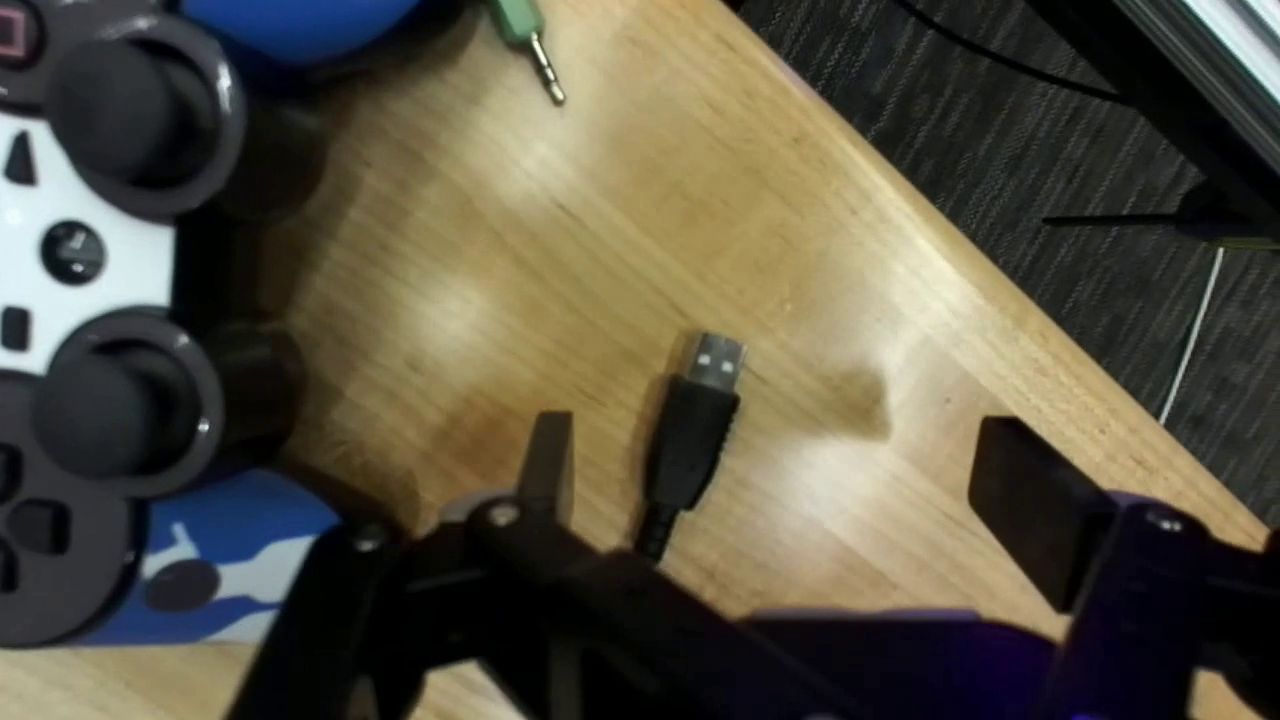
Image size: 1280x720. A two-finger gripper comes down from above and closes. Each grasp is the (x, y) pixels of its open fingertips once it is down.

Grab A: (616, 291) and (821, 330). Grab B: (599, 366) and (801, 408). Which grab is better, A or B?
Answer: B

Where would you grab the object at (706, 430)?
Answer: [[608, 415], [756, 464]]

